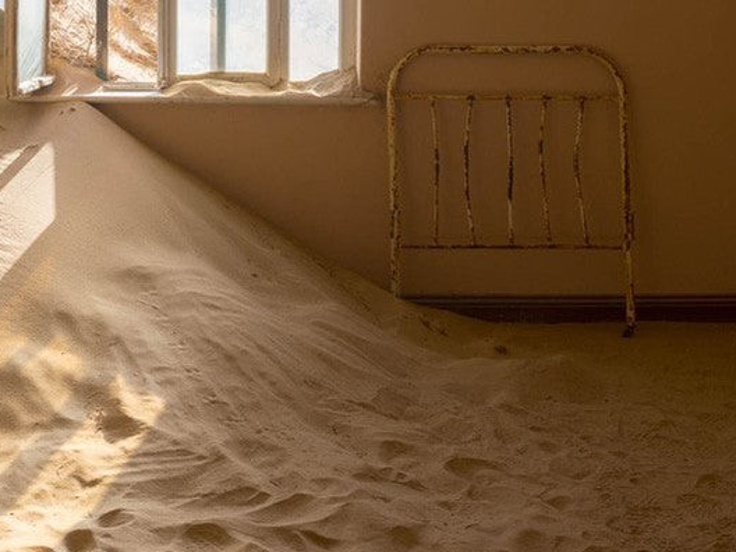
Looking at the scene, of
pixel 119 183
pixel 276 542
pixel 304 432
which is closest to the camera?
pixel 276 542

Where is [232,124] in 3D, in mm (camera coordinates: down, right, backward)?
(-573, -514, -6071)

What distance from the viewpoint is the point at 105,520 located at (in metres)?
3.76

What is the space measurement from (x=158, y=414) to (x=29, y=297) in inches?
25.3

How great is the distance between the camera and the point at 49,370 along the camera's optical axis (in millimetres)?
4444

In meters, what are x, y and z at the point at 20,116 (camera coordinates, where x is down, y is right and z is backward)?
(-0.58, -1.26, -5.72)

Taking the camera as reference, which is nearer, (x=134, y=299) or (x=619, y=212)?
(x=134, y=299)

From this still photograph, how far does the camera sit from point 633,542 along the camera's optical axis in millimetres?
3863

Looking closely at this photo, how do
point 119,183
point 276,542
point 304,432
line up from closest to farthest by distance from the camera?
point 276,542 < point 304,432 < point 119,183

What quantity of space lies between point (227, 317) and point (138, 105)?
1447 millimetres

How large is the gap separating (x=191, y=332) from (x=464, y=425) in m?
0.83

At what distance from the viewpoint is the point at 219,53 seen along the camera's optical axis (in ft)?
20.4

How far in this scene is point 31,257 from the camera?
488cm

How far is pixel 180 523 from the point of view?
3.75 meters

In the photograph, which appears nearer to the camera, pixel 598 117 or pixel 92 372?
pixel 92 372

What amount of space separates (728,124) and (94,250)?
2587 mm

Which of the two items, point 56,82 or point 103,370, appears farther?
point 56,82

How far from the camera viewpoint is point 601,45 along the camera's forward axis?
616cm

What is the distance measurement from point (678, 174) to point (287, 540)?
305 cm

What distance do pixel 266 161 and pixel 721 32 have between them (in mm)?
1774

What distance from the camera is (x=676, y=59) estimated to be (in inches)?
244

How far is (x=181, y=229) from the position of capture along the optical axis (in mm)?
5402

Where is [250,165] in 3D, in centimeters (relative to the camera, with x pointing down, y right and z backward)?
(-42, -45, -611)
